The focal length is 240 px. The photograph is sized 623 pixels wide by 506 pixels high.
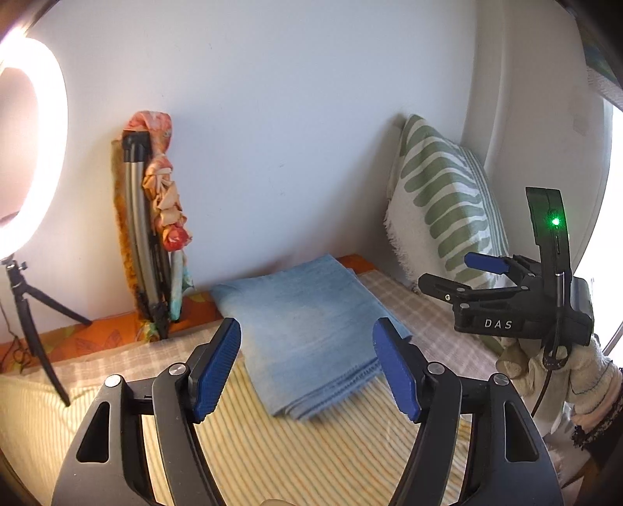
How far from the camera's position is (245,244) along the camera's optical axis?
40.0cm

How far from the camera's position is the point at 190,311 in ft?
1.16

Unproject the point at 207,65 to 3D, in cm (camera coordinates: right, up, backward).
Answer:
(-13.2, 24.8, -21.4)

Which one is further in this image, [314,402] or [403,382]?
[314,402]

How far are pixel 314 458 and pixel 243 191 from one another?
0.37 m

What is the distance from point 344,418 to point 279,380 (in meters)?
0.10

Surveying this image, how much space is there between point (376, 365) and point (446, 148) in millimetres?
556

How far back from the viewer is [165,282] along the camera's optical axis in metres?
0.27

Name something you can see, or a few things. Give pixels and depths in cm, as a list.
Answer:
- pants (312, 300): 38.6 cm

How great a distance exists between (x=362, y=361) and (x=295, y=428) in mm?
123

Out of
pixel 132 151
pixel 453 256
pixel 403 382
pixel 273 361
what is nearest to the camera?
pixel 403 382

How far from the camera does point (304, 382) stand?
25.4 cm

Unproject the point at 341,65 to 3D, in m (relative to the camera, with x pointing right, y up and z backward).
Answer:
(0.056, 0.344, -0.327)

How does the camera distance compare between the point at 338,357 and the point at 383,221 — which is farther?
the point at 383,221

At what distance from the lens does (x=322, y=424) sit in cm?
23.8

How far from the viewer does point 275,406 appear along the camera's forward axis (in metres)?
0.24

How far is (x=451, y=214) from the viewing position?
492mm

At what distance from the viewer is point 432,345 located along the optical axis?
409 mm
